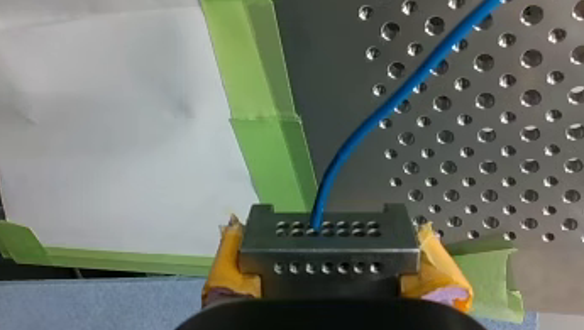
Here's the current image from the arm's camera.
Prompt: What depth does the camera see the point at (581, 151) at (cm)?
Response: Looks like 24.5 cm.

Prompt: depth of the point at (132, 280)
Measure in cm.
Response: 44.7 cm or so.

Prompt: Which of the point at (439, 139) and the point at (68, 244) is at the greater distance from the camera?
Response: That's the point at (68, 244).

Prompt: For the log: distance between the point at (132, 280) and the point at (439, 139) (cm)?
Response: Roughly 30.2 cm in a straight line.

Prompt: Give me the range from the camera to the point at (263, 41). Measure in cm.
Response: Roughly 26.5 cm.

